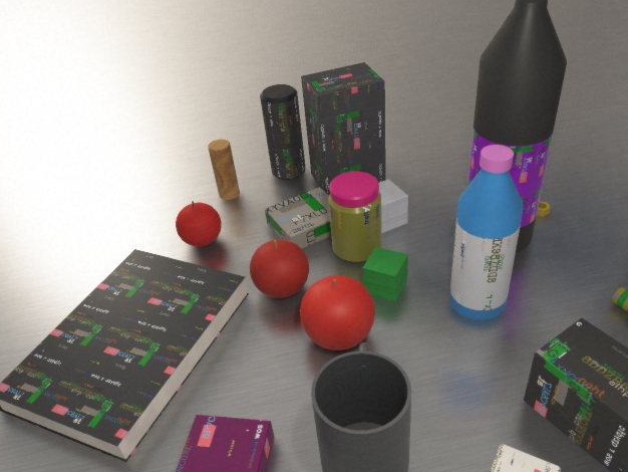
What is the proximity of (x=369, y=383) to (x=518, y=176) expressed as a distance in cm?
30.2

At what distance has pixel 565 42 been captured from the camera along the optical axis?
4.005 feet

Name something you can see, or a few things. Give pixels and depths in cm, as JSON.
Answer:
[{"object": "mug", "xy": [361, 406], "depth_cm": 54.3}, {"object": "box", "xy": [345, 123], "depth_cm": 80.0}]

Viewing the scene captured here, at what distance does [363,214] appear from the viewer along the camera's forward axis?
69.4 cm

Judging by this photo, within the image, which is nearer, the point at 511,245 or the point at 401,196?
the point at 511,245

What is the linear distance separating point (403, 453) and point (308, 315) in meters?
0.18

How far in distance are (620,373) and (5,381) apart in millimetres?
589

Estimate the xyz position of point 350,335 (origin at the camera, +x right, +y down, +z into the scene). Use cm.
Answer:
(3.7, 10.2, 59.8)

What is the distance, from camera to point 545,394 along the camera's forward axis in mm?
534

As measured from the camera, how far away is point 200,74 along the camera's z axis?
4.081ft

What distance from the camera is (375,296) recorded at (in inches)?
27.39

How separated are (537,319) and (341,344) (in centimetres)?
22.3

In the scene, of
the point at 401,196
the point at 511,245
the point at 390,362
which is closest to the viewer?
the point at 390,362

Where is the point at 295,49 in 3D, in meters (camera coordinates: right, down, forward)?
(-0.040, -0.407, 1.308)

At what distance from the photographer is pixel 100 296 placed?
0.69 meters

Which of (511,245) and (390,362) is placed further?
(511,245)

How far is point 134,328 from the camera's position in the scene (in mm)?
650

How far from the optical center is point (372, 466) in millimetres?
466
